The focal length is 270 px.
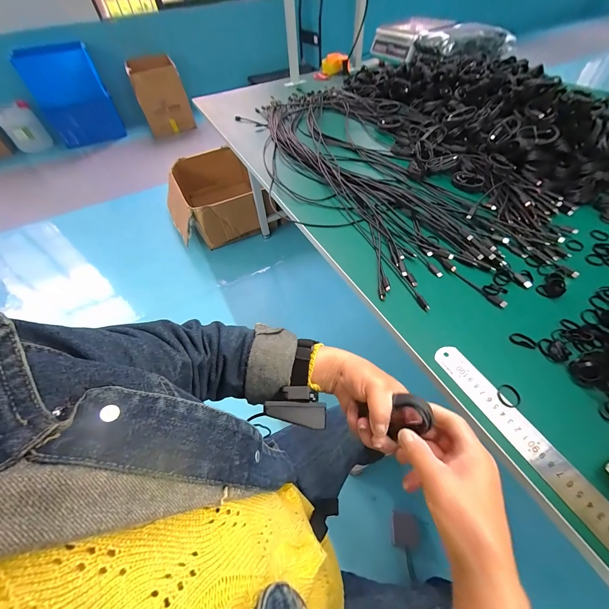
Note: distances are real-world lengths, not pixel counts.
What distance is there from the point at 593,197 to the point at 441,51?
931 mm

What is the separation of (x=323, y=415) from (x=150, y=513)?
0.20 meters

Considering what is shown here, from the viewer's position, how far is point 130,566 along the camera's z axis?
127 mm

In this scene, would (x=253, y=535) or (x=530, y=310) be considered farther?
(x=530, y=310)

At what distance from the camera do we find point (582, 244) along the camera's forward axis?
50.4cm

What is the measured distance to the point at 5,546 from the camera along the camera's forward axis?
0.320 feet

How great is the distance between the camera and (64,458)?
11.9 centimetres

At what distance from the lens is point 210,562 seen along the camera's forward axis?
0.15 meters

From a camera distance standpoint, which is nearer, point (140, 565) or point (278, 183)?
point (140, 565)

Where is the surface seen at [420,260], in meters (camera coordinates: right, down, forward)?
(0.212, -0.080, 0.499)

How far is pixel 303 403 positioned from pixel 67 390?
0.21 m

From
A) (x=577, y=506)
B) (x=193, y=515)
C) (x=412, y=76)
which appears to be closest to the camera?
(x=193, y=515)

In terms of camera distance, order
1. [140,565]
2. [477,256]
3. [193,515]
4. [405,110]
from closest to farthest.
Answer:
[140,565] → [193,515] → [477,256] → [405,110]

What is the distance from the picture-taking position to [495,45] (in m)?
1.16

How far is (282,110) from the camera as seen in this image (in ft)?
3.30

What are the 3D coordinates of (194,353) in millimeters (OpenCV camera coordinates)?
(-120, 54, 300)

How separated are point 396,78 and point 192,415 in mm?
1389

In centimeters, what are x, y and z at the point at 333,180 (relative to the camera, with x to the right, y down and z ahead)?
(7.5, -31.6, 69.5)

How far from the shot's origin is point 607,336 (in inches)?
14.65

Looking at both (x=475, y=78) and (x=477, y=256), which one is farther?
(x=475, y=78)

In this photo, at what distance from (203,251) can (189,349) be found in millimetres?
1732

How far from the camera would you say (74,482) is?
116mm

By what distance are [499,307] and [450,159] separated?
0.43 meters
